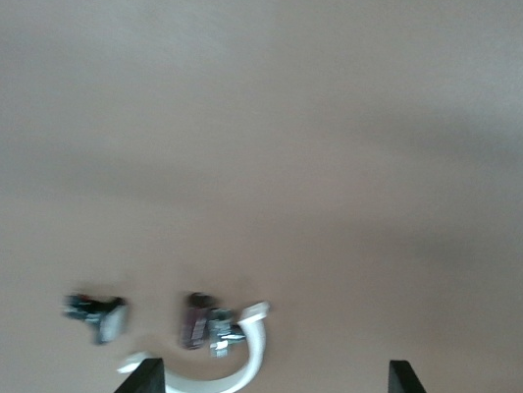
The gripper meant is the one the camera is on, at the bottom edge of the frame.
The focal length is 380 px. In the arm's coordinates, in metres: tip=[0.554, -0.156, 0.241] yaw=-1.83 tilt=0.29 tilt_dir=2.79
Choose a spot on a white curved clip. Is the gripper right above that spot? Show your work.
White curved clip: pixel (181, 387)
Going straight down, the gripper lands at: (295, 209)
Gap right in the image: about -0.152 m
Gap up in the image: about -0.231 m
Image right, in the arm's axes = (cos(yaw), sin(yaw)) = (cos(-1.83), sin(-1.83)) = (-0.256, -0.967)
Image up, in the arm's axes = (-sin(yaw), cos(yaw)) = (0.967, -0.256)
Move = gap right * image right + gap up * image up = -0.152 * (-0.256, -0.967) + (-0.231) * (0.967, -0.256) = (-0.184, 0.206) m
New position = tip + move = (0.554, -0.156) + (-0.184, 0.206) = (0.370, 0.050) m
Distance to move = sqrt((-0.184)^2 + 0.206^2) = 0.276 m
Lined up (within 0.02 m)? 0.276 >= 0.02, so no
